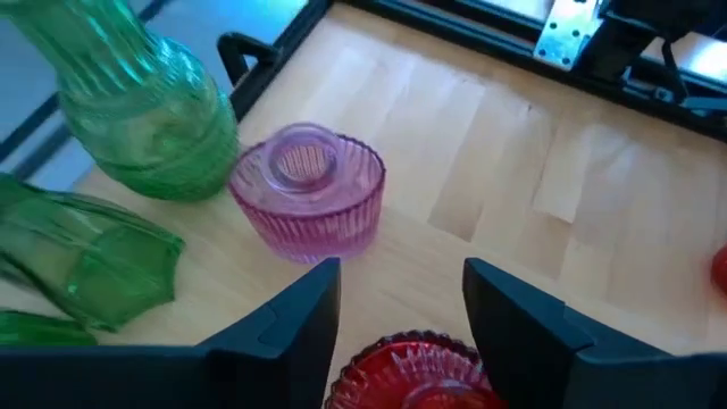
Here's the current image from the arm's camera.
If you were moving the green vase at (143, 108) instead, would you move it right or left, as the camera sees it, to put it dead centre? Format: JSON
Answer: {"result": "right"}
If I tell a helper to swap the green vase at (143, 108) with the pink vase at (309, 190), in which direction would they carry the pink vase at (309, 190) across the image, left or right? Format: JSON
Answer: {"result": "left"}
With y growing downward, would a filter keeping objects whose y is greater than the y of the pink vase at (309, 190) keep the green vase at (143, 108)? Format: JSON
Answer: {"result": "no"}
